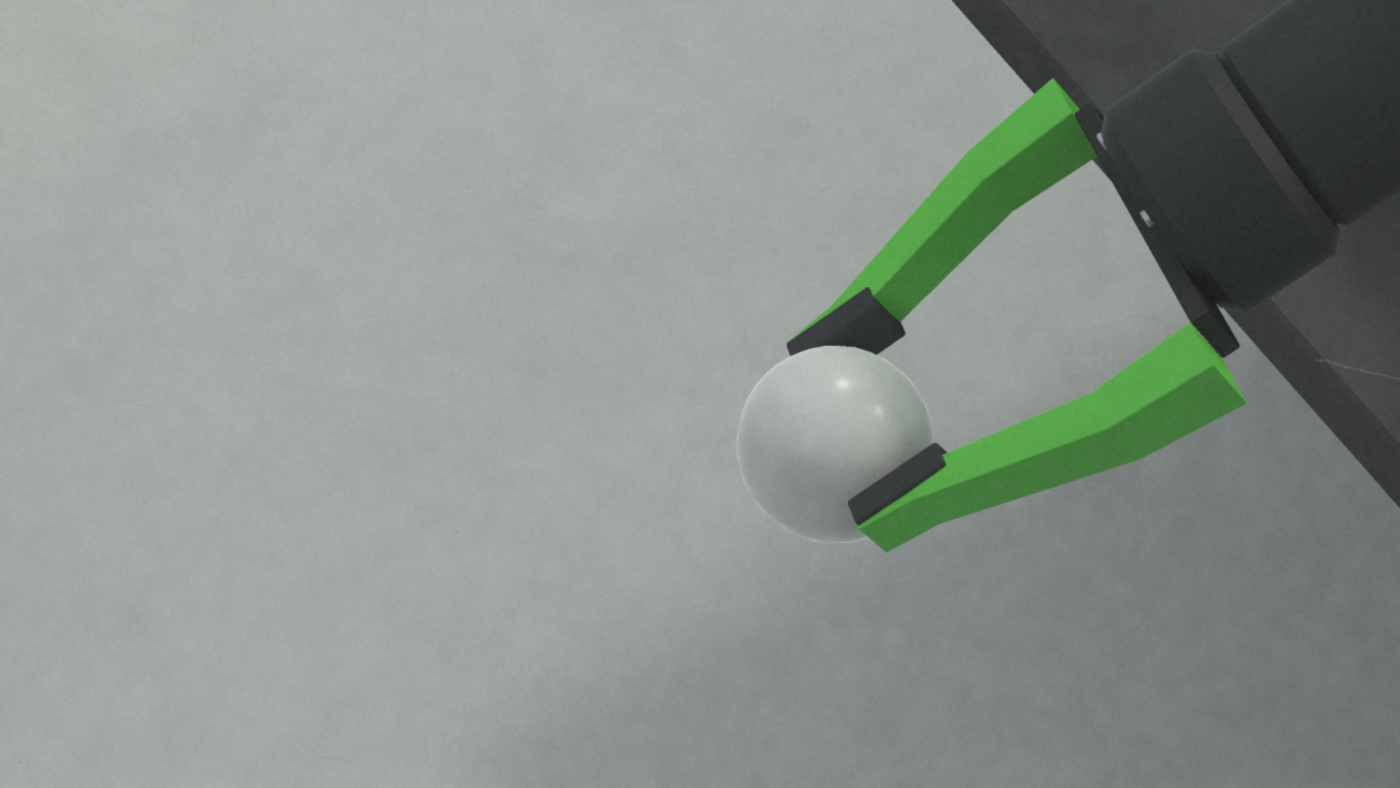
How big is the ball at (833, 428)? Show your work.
Real size: about 5.5 cm
Edge pixels: (772, 519), (882, 358)
Size in the image = sqrt((882 - 772)^2 + (519 - 358)^2) = 195 px
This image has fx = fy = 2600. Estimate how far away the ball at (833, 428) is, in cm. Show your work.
Distance = focal length * real size / size in the image = 2600 * 5.5 / 195 = 73.3 cm
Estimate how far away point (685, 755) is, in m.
1.55
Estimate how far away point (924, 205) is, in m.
0.76
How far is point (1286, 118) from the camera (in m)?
0.68
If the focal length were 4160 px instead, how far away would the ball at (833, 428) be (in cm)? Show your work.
Distance = focal length * real size / size in the image = 4160 * 5.5 / 195 = 117.3 cm
